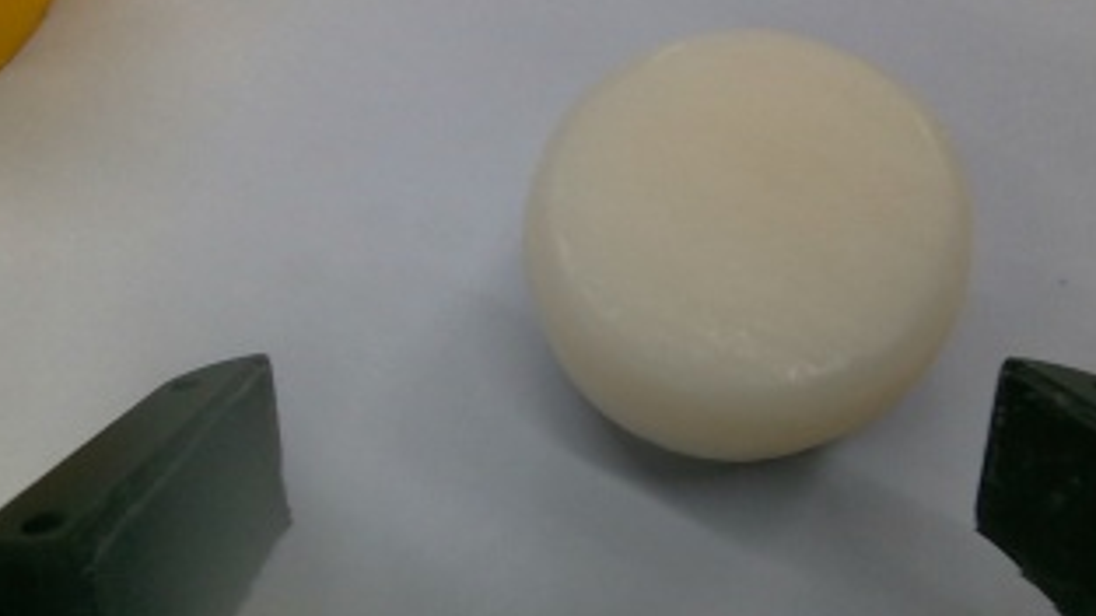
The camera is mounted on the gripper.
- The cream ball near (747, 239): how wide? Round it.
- 6 centimeters.
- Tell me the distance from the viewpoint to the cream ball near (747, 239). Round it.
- 10 centimeters.
